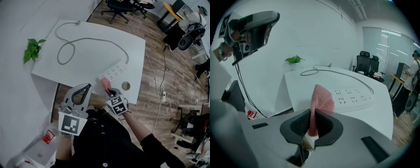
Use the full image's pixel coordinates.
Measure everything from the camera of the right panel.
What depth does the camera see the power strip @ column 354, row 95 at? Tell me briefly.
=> Approximately 14.7 centimeters.
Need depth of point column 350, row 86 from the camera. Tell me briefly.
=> I'd estimate 23.6 centimeters.
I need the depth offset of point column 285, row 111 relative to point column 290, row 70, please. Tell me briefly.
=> 20.3 centimeters more distance.
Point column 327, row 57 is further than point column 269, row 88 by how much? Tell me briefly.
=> That's about 33.3 centimeters.
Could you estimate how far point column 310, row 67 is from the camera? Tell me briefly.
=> 68.7 centimeters from the camera.
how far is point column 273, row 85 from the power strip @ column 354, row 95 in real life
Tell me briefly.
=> Approximately 83.1 centimeters.
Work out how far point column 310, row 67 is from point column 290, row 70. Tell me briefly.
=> Roughly 27.5 centimeters.
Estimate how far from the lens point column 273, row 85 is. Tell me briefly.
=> About 58.3 centimeters from the camera.
